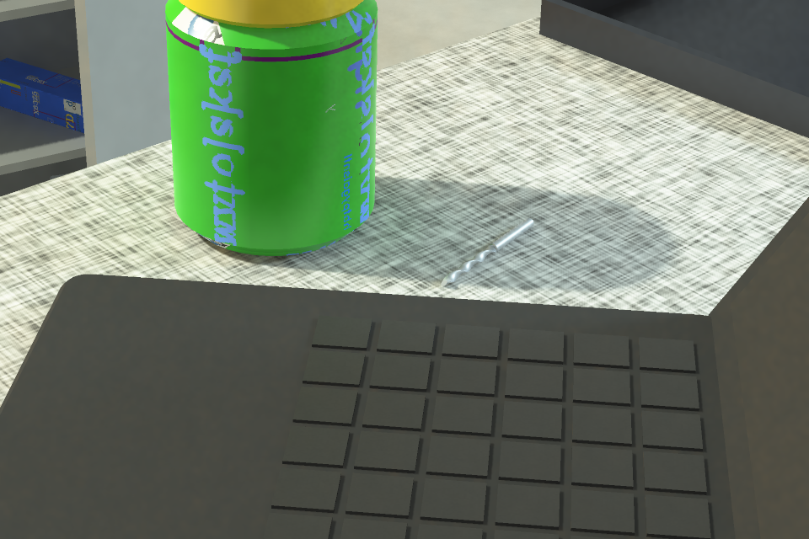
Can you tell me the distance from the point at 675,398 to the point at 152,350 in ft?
0.49

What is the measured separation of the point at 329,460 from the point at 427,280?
0.12 meters

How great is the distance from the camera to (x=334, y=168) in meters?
0.57

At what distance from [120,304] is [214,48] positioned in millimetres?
84

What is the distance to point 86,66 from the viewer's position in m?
1.67

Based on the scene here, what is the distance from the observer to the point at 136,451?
18.61 inches

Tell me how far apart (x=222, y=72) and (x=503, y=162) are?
0.14 meters

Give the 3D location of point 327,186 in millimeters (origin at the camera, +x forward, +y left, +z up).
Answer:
(574, 25, 27)

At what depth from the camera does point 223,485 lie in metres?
0.46

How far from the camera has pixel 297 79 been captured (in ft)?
1.80

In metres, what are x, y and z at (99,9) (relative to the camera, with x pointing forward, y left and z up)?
(1.656, 0.284, 0.242)

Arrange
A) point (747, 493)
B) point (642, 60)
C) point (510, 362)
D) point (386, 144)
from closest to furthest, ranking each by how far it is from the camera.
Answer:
point (747, 493), point (510, 362), point (386, 144), point (642, 60)

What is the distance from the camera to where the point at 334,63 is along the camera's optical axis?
1.817 feet

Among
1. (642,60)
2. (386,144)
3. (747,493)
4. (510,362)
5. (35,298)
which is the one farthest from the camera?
(642,60)

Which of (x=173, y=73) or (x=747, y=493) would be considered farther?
(x=173, y=73)

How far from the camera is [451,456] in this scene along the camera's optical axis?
0.47 metres

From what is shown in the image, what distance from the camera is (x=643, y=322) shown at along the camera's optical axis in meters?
0.53

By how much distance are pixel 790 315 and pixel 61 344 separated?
207mm

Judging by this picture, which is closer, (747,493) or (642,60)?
(747,493)

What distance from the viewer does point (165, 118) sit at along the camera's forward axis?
1.78 metres

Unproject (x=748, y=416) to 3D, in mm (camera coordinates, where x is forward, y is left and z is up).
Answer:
(476, -92, -39)

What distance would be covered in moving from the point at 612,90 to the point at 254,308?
22.8cm
